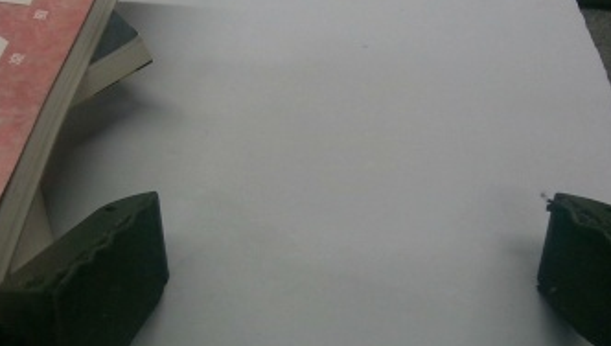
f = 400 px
(1) Of the surface at (208,2) and the surface at (67,124), which lies nearer to the camera?
Solution: The surface at (67,124).
(2) Checking: how far is the surface at (545,91) from the surface at (208,2)? Answer in centimetres. No need to be exact.
Solution: Around 12 centimetres.
(3) How far from the camera would you say the surface at (184,234) is? Answer in centimetres. No need to be exact.
Solution: Around 10 centimetres.
(4) What's the camera's distance to the surface at (61,35)? Answer in centimetres. No need to be exact.
Solution: Around 9 centimetres.
(5) How far back from the surface at (304,308) is the surface at (240,39) along the optical axis? Answer in centimetres. No need to be exact.
Solution: Around 4 centimetres.
(6) How far is the surface at (545,91) from where the picture was taken? Answer in centimetres. No need to be exact.
Solution: Around 13 centimetres.
(7) What's the spatial distance between the surface at (61,35) and the surface at (184,234)? Answer in centimetres. No need to be exact.
Solution: Around 5 centimetres.
